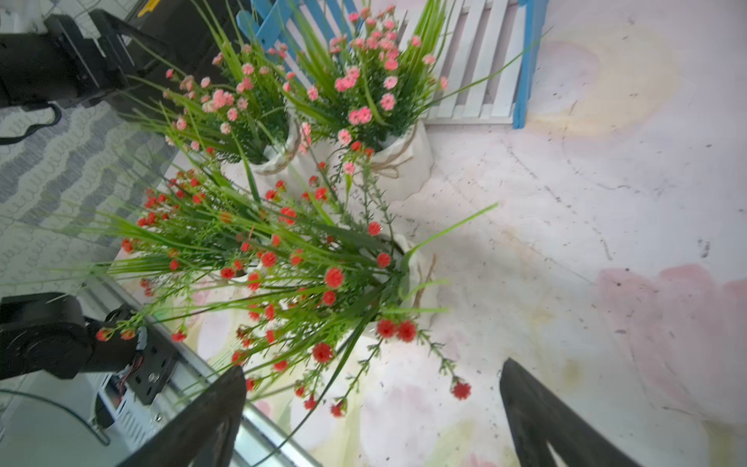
Distance and direction, both horizontal and vertical, from the gripper's aim to the white pot located at (400, 164) (m)? Round it. Digits only. Positive means right and up.
=> [+0.03, +0.02]
How far ahead of the fingertips, along the gripper's axis, is the white pot located at (400, 164) (m)? Round it. Digits only.
=> 0.21
